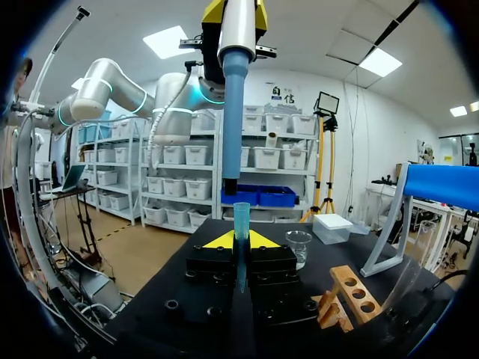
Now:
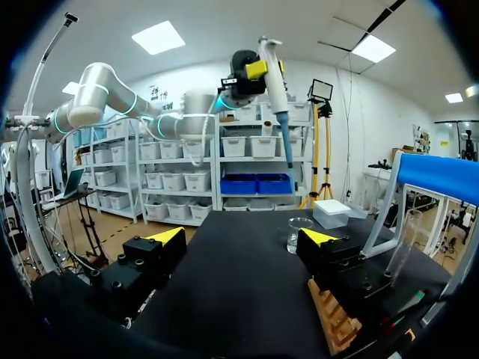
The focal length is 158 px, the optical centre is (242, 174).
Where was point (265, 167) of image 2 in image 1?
[267, 179]
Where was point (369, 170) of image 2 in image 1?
[372, 185]
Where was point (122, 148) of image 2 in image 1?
[126, 149]
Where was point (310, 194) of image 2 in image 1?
[312, 209]
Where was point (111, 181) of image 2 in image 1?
[112, 181]
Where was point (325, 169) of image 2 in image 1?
[328, 184]
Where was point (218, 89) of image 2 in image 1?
moved
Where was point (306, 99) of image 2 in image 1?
[312, 111]
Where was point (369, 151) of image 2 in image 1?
[373, 167]
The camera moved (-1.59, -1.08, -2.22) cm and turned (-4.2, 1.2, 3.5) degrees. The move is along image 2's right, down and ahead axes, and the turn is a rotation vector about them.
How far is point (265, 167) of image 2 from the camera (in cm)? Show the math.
Same point in image 1: (267, 179)
Lens distortion: small
Without the rotation = (267, 179) rotated by (4.2, -1.2, -3.5) degrees = (264, 166)
Parallax in x = 264 − 265 = -1 px, too small to triangulate
Depth by eye ≈ 233.8 cm
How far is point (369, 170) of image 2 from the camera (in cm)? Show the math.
Same point in image 1: (372, 185)
Lens distortion: too large to triangulate
Depth by eye ≈ 177.0 cm
